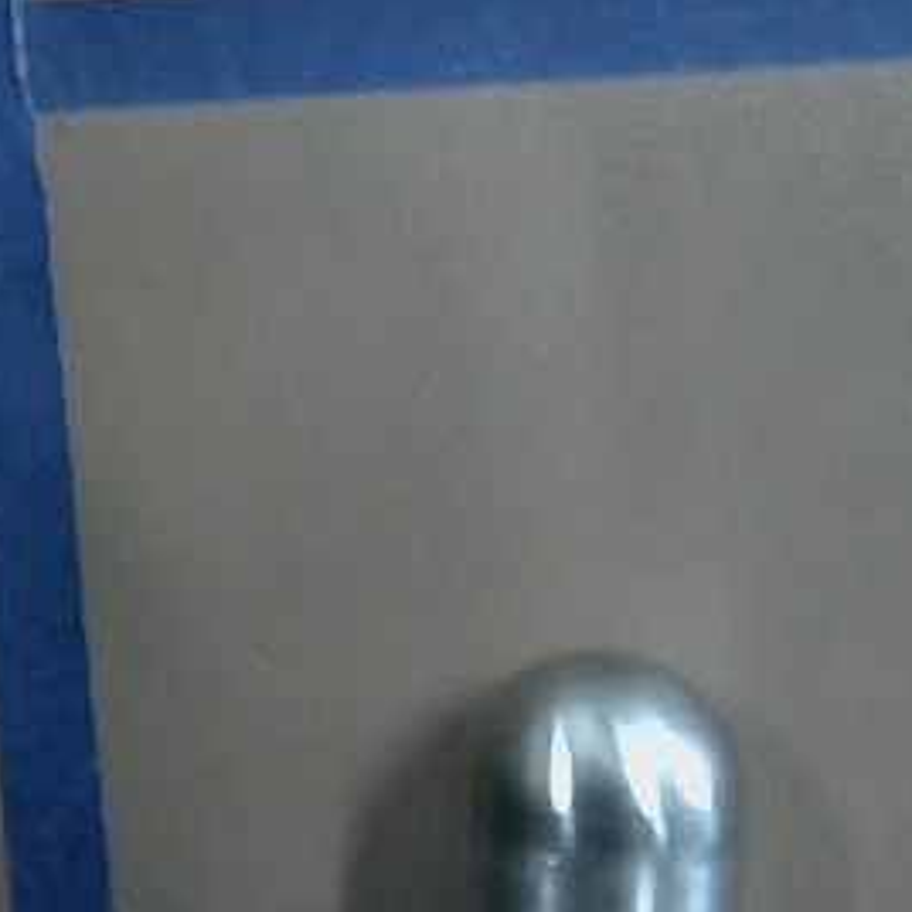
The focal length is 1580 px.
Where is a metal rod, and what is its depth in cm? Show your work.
Pixel: (607, 791)
Endpoints: (484, 892), (732, 901)
Size in the image = √((732 − 484)² + (901 − 892)²) = 248 px
Actual size ≈ 2.2 cm
Depth = focal length × actual size / size in the image = 1580 × 2.2 / 248 = 14.0 cm
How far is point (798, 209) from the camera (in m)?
0.139
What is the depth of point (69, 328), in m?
0.143
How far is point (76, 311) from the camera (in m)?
0.143
